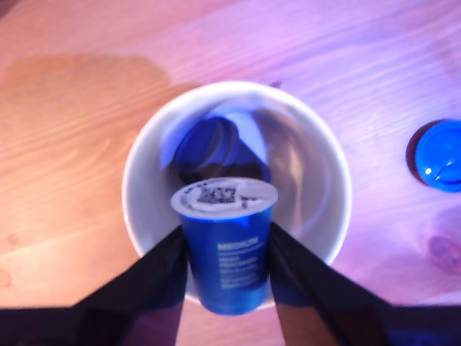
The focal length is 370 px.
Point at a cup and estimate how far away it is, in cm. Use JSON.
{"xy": [223, 212], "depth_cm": 10.5}
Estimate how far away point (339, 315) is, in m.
0.07
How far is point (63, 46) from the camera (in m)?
0.21
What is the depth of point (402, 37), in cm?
19.3
